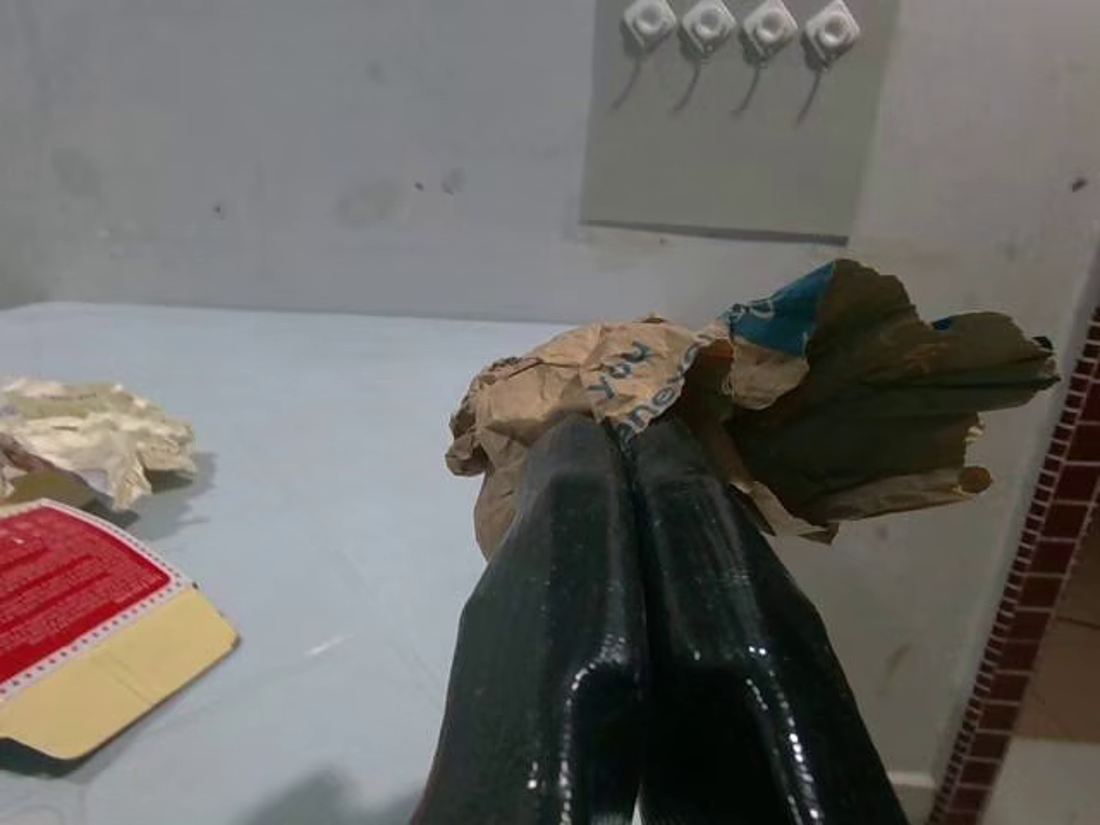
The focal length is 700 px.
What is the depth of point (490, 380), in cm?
14.8
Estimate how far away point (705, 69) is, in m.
0.758
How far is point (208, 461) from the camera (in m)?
0.437
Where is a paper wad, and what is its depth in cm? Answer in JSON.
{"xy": [834, 404], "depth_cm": 11.6}
